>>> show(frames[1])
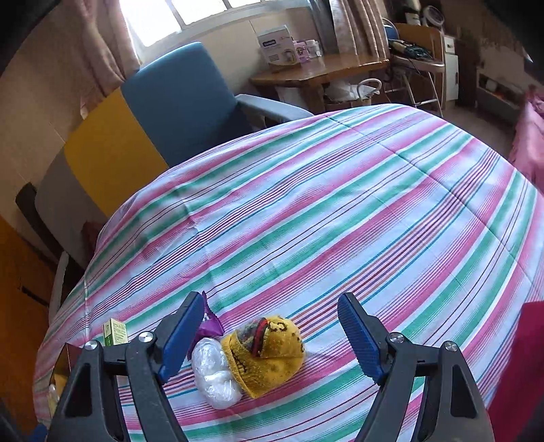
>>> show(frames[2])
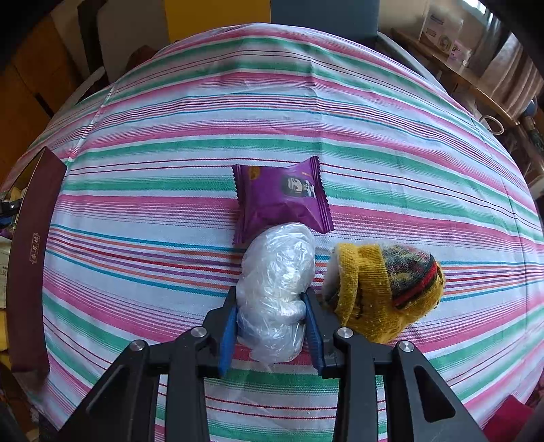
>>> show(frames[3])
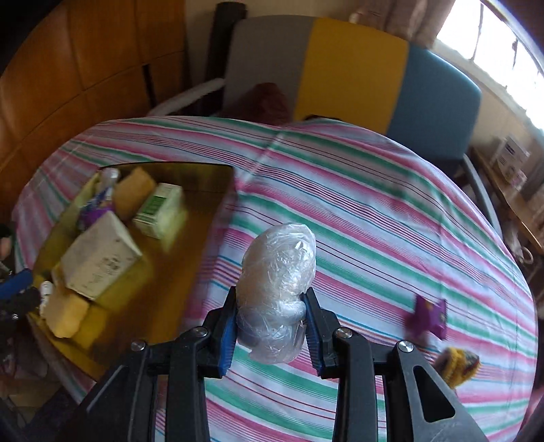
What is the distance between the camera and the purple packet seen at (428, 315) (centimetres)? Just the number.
18.3

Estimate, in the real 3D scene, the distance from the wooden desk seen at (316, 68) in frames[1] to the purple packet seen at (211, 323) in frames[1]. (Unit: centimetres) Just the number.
93.9

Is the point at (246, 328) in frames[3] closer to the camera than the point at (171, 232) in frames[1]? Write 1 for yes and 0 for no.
1

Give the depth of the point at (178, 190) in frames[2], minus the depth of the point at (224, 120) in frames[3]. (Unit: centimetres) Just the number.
-25.8

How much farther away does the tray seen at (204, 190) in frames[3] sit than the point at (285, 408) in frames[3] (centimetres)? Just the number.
13.9

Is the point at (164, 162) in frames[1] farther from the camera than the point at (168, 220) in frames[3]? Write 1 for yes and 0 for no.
1

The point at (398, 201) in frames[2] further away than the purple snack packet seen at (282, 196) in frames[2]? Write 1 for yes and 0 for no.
1

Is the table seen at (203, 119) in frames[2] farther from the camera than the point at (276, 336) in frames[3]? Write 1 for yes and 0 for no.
1

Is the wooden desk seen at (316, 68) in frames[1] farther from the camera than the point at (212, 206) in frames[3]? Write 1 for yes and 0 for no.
1

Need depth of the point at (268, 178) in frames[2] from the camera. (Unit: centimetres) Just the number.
12.0

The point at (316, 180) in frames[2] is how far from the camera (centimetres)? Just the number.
12.8

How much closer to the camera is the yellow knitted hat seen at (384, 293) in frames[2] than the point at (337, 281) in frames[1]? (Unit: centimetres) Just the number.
11.6

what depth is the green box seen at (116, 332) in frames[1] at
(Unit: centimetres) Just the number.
22.6

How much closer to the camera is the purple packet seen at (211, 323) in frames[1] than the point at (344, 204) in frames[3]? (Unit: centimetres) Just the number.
10.5

